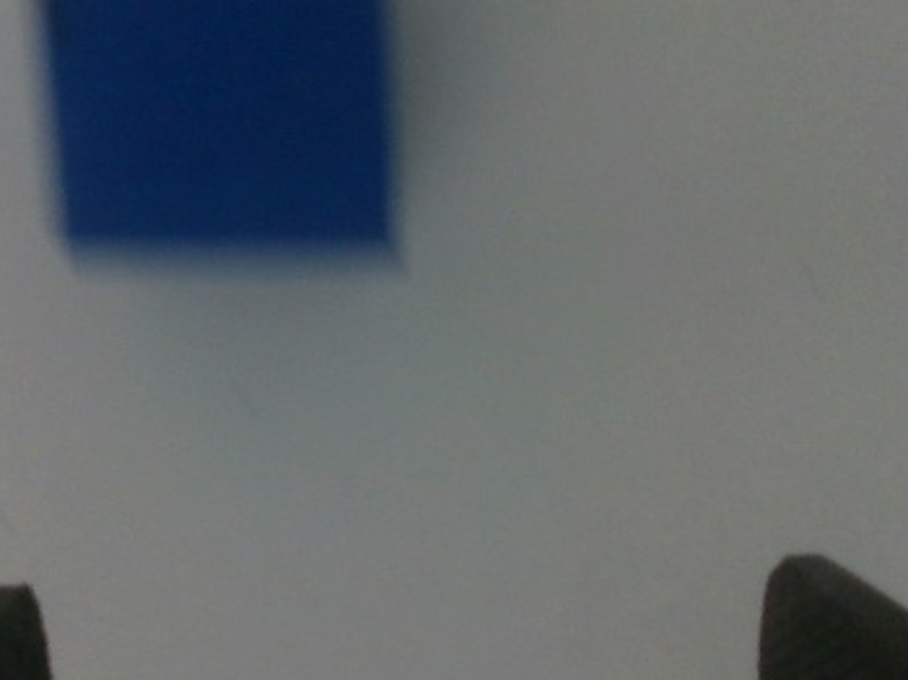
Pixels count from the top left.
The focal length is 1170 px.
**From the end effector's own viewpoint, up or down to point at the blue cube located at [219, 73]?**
up

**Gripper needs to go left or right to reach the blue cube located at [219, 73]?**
left

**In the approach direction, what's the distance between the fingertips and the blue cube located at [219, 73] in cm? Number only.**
7.1

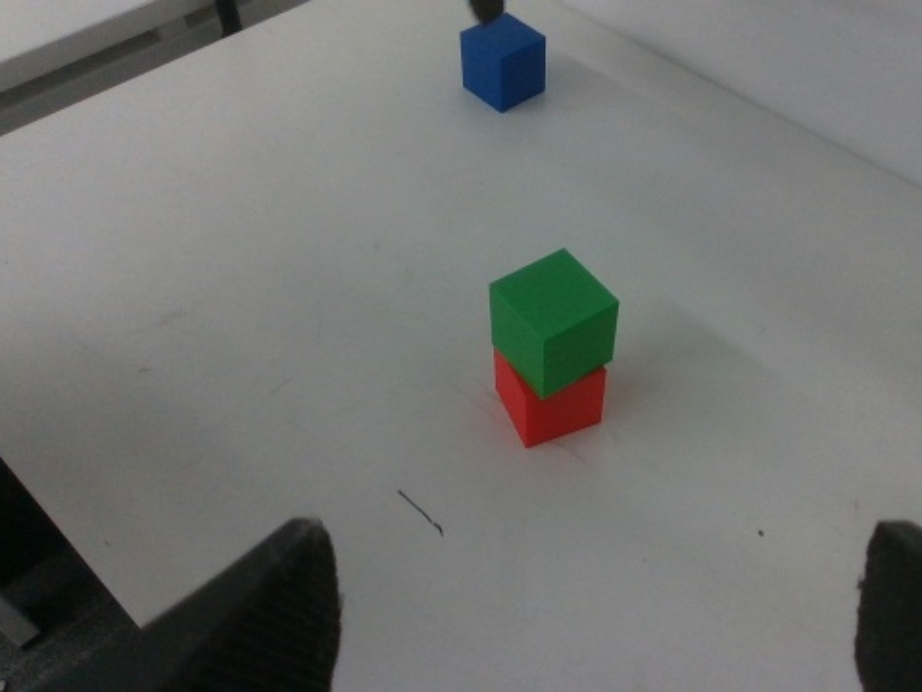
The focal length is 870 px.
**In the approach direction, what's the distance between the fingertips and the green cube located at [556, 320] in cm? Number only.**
32.0

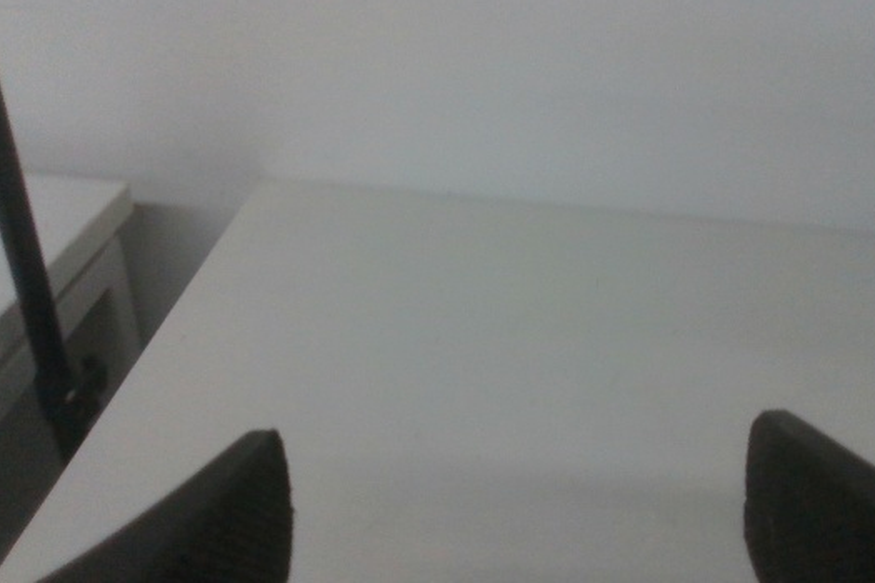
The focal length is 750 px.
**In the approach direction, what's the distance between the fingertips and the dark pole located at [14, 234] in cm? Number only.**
29.9

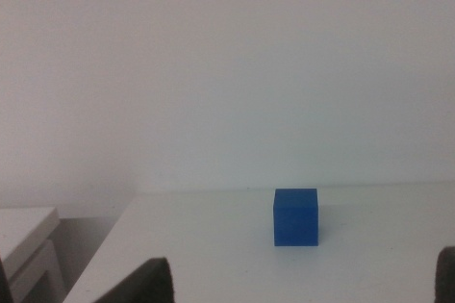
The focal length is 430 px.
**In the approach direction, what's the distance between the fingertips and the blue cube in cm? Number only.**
33.7

